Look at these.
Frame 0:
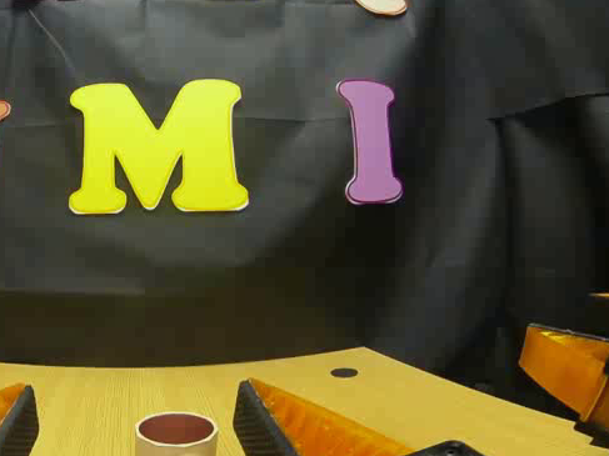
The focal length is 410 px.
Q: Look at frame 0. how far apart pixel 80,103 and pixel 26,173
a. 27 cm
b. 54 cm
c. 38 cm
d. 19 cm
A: d.
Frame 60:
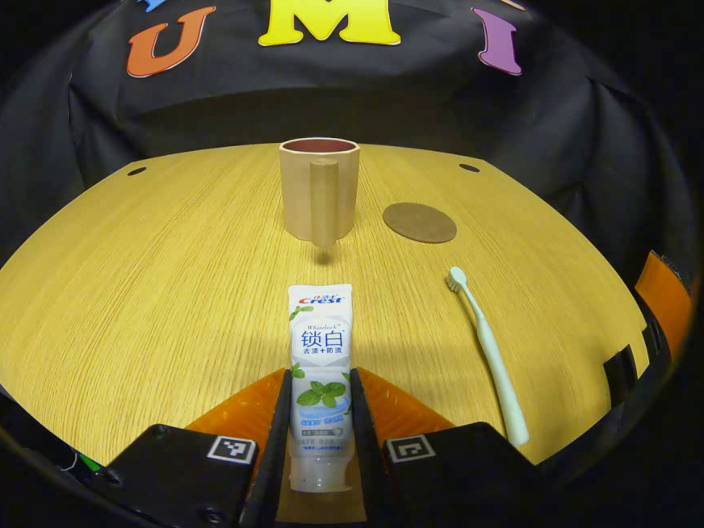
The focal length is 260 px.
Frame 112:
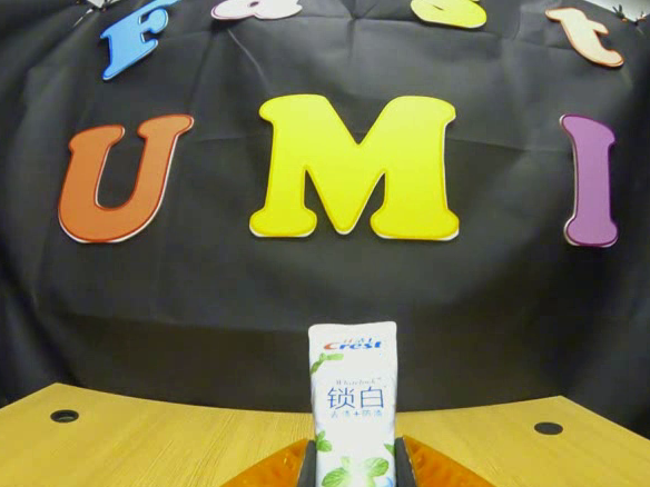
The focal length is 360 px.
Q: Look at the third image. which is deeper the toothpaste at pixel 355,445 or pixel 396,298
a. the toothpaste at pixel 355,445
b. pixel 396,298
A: b.
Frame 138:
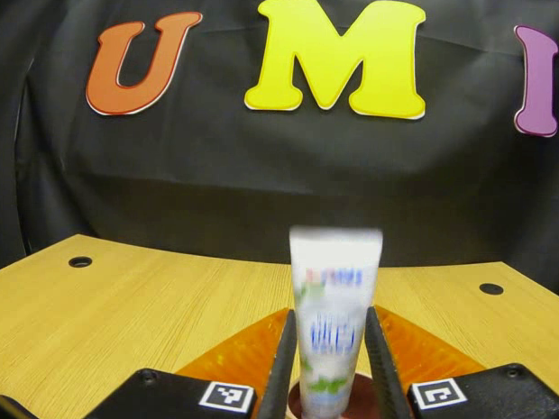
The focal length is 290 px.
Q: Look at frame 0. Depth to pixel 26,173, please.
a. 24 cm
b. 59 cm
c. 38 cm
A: b.
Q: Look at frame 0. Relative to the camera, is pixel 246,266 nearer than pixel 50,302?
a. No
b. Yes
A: a.
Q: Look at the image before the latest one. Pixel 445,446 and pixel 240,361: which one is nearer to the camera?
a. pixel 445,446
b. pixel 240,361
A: a.
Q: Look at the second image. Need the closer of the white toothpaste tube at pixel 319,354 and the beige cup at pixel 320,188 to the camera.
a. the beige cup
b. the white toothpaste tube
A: b.
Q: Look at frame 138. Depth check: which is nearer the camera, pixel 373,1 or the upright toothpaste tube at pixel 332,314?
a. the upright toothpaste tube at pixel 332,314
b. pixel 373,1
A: a.
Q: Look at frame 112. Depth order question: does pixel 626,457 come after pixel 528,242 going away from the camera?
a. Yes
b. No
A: b.
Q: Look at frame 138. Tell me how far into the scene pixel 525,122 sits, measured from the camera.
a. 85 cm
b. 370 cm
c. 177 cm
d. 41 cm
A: d.
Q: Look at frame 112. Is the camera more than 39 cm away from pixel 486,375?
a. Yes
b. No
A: a.
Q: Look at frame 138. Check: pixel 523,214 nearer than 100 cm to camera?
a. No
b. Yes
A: b.
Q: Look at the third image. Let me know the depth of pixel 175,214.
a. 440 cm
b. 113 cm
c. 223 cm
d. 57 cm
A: d.
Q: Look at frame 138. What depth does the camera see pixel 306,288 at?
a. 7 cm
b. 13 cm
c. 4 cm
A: b.
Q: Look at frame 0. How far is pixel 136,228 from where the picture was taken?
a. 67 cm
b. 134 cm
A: a.
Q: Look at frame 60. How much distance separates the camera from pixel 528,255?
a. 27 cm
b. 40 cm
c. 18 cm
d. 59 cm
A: a.
